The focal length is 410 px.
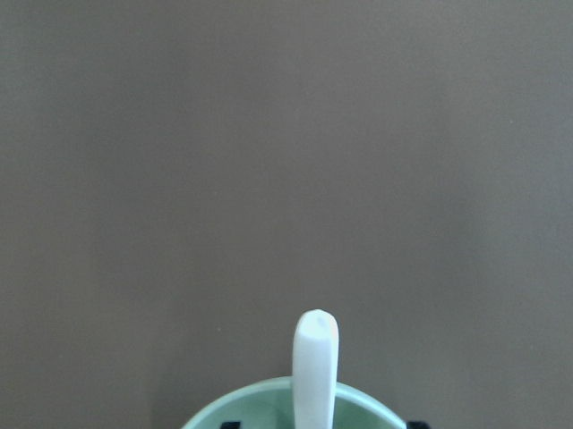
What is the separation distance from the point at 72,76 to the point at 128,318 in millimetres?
160

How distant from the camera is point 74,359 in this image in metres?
0.25

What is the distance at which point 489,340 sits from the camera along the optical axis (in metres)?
0.21

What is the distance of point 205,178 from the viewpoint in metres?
0.25

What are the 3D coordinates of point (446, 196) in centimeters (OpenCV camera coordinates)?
(8.5, -0.9, 22.1)

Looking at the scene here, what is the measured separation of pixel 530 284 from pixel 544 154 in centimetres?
6.8

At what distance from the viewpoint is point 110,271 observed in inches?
9.93

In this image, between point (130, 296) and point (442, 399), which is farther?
point (130, 296)

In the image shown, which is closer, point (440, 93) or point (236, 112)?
point (440, 93)

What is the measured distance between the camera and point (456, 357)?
0.702ft

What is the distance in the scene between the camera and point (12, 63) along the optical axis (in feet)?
0.91

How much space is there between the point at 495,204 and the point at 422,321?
2.85 inches

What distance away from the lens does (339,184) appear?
9.10 inches

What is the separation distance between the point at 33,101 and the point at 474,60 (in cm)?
27.3

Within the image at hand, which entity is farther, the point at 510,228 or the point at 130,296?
the point at 130,296

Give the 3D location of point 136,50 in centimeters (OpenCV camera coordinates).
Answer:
(-9.5, -10.3, 26.0)

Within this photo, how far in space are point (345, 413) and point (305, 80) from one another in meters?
0.18

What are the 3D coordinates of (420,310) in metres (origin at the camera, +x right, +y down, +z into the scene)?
(0.070, 0.052, 0.219)

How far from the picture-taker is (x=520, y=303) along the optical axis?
21.1 centimetres

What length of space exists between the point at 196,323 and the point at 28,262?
119 millimetres

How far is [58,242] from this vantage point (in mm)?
260
